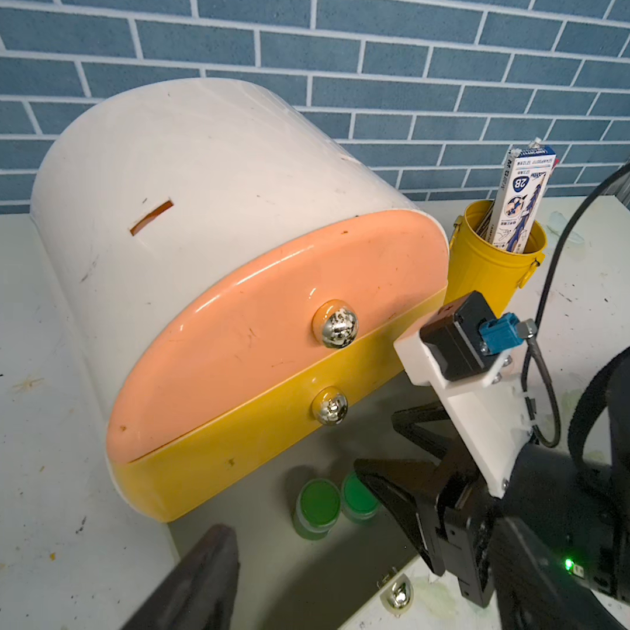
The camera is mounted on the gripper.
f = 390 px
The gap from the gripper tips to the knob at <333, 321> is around 107 mm.
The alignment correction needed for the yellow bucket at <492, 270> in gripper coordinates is 145 mm to the right and 82 mm down.
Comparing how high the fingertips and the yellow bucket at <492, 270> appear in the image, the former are lower.
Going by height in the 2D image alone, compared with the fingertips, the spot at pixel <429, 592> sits lower.
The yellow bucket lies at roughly 445 mm from the camera.
